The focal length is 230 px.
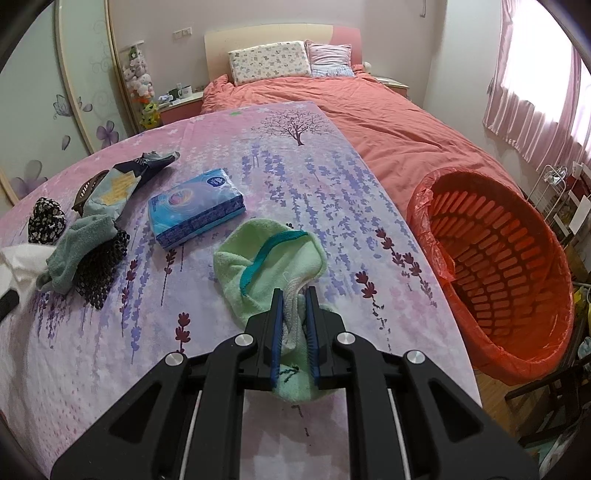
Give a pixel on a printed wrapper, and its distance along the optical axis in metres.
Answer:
(118, 187), 0.168 metres

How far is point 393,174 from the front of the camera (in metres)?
0.62

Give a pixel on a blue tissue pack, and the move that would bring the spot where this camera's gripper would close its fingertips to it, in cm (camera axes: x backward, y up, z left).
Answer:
(196, 207), offset (-2.3, 6.0, 7.3)

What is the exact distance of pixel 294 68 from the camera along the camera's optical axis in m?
1.52

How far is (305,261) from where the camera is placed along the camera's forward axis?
0.12 metres

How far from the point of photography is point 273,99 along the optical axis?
3.877 feet

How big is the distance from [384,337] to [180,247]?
0.496ft

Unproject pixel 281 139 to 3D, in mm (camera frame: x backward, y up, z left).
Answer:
(-257, 122, 17)

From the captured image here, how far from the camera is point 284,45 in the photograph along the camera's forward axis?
4.619 feet

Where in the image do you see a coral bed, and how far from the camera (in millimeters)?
(369, 115), 1006 millimeters

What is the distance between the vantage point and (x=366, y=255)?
148 millimetres

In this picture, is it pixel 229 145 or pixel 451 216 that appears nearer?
pixel 229 145

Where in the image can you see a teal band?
(262, 253)

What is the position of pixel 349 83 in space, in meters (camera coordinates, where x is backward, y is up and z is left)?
(-1.444, 1.233, -0.427)

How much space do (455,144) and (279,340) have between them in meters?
1.20

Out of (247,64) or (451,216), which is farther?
(247,64)

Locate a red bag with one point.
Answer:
(495, 266)

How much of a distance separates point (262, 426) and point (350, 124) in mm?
1049

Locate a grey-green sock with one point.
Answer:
(79, 244)

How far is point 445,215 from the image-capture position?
11.25 inches

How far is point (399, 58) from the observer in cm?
177.7

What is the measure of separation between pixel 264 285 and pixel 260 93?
1521mm

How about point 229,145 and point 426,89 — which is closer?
point 229,145
